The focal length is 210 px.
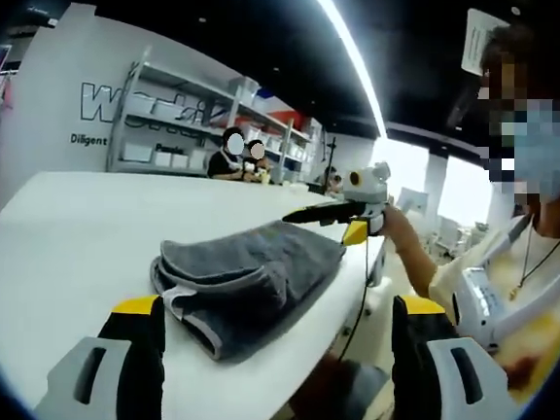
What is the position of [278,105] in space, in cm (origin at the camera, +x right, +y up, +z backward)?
(-2.8, 249.8, -448.9)

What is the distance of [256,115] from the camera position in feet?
10.733

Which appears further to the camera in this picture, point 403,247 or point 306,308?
point 403,247

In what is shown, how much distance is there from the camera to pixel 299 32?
6.676 feet

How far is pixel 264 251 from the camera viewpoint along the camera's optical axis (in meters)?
0.328

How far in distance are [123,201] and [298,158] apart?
428.2 centimetres

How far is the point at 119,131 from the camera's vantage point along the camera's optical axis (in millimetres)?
1474

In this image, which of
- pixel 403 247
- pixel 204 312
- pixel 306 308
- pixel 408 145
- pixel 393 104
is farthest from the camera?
pixel 408 145

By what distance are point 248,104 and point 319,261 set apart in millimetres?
3083

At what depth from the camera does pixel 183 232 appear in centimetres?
39.3

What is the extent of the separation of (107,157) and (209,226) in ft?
8.181

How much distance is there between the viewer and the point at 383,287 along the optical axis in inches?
82.43

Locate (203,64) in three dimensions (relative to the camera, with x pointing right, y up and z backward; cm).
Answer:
(-120.3, 230.9, -251.2)

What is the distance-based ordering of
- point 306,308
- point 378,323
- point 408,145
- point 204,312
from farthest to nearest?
point 408,145
point 378,323
point 306,308
point 204,312

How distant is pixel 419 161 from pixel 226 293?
6.484 meters

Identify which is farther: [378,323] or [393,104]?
[393,104]

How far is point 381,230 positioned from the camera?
1.225ft

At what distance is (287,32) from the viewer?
6.787 feet

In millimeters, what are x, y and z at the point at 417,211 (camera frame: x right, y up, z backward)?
(3867, -46, -4866)

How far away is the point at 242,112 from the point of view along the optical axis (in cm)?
319.5

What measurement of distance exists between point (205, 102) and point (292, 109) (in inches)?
110.86

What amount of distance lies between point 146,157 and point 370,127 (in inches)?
230.98

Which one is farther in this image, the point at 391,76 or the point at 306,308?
the point at 391,76
